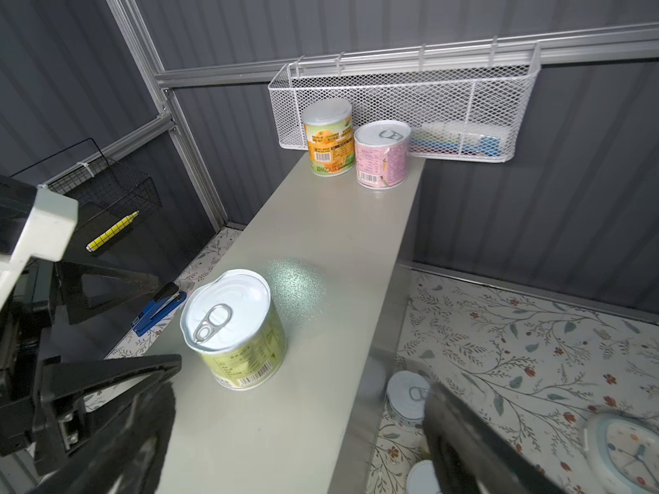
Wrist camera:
### When you look at this photo, can you tell me which of the two, the point at (242, 392) or the point at (539, 276), is positioned farther away from the camera that took it? Tell me briefly.
The point at (539, 276), by depth.

### Estimate how far from the lens the point at (5, 138) is. Measure in inches. Tell me briefly.
18.1 inches, roughly.

### Please tell me the depth of the point at (471, 210) as seen from the camera. Measure in inches. Tell me briefly.
Estimated at 25.0 inches.

### How much distance separates the camera from the point at (214, 466), in inches? Answer in a sentence.
It's 7.8 inches away.

### What's the 3D distance the point at (214, 466) to the point at (242, 392), in inches? Answer in a sentence.
That's roughly 2.0 inches.

### What depth would a depth sensor at the camera report for the point at (321, 222), in inches? Tell me briefly.
Estimated at 14.7 inches.

### depth of the point at (450, 347)
Measure in inches. Tell me briefly.
23.9 inches.

